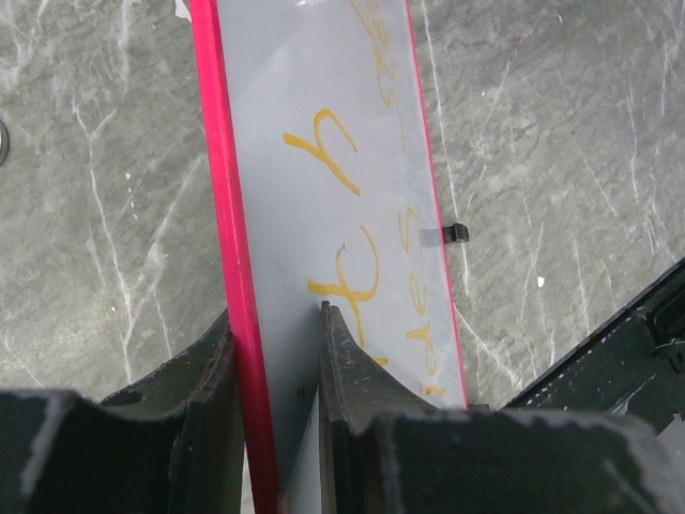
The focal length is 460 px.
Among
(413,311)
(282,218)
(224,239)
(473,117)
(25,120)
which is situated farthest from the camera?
(473,117)

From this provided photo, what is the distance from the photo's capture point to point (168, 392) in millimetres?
77

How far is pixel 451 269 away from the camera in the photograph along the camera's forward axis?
0.41 metres

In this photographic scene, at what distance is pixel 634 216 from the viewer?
0.49 m

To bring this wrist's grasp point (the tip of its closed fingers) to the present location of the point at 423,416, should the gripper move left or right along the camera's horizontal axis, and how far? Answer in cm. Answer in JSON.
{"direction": "right", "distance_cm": 2.4}

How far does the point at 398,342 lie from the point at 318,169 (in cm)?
10.5

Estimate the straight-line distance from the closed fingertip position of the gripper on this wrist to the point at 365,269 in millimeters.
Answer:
56

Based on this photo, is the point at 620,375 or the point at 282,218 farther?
the point at 620,375

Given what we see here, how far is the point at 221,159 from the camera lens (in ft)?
0.35

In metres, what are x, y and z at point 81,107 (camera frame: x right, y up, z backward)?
(-0.185, 0.106, -0.312)

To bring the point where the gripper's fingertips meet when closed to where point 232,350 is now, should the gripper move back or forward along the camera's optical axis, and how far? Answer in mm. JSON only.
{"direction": "back", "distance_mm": 45}

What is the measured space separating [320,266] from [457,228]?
0.27m

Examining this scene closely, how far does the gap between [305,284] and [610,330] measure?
43.3 centimetres

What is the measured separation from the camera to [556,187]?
1.505 feet

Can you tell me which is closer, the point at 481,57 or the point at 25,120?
the point at 25,120

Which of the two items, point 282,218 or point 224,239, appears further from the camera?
point 282,218

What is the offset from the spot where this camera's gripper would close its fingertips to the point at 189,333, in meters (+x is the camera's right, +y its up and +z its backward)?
(-0.093, -0.037, -0.180)

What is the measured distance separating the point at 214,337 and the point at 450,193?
339 mm

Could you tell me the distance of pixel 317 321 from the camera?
0.14m

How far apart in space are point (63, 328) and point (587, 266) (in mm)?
459

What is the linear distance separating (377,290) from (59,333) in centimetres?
22.9

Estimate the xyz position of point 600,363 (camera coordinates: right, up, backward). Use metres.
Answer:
(0.246, -0.102, -0.459)

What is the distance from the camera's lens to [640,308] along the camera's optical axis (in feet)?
1.58

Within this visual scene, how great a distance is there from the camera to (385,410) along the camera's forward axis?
0.07 metres

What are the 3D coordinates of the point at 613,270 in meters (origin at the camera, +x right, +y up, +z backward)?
(0.268, -0.013, -0.477)

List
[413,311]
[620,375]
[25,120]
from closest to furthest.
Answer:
[413,311], [25,120], [620,375]

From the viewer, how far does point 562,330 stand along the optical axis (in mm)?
449
